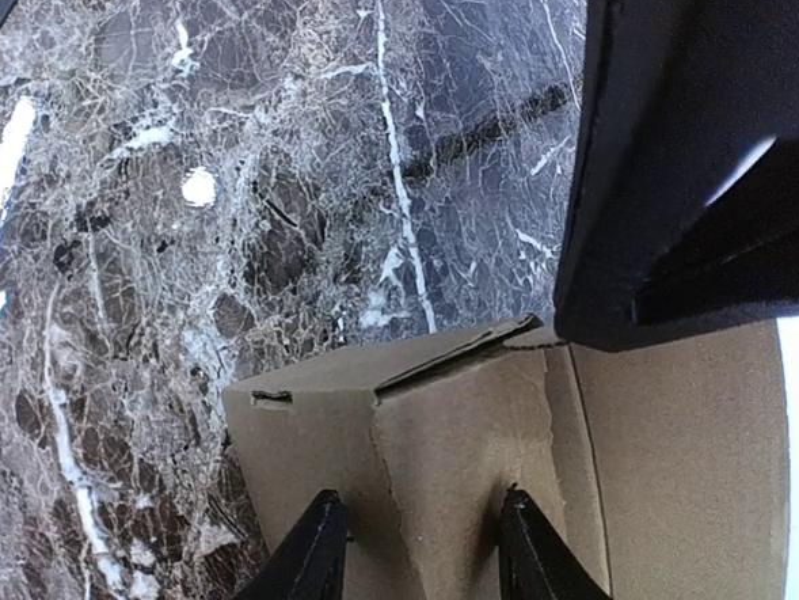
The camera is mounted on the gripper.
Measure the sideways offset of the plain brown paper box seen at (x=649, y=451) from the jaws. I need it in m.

right by 0.061 m

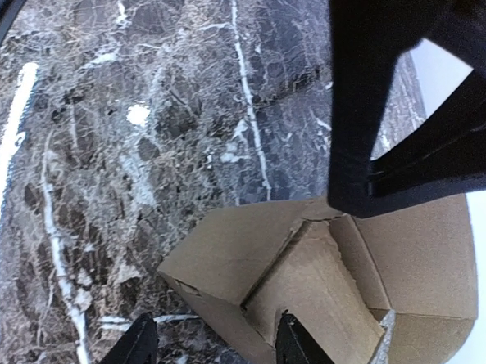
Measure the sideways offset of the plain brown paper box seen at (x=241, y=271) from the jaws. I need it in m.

right by 0.010 m

